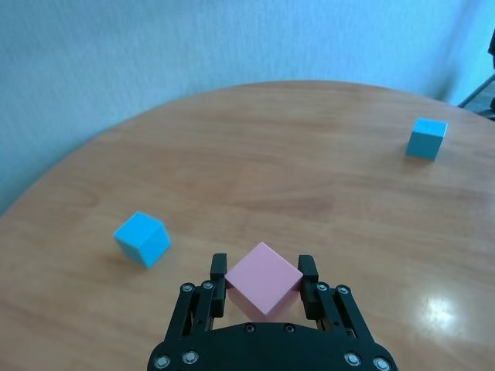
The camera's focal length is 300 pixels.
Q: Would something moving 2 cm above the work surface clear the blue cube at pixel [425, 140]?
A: nope
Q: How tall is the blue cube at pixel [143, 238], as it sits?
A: It's 3.1 cm tall.
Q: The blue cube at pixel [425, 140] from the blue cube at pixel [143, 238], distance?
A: 29.4 cm or so.
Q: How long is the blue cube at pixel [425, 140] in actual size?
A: Estimated 4.1 cm.
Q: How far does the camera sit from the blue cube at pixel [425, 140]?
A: Approximately 31.4 cm.
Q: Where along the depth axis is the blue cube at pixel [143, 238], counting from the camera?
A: Roughly 24.5 cm.
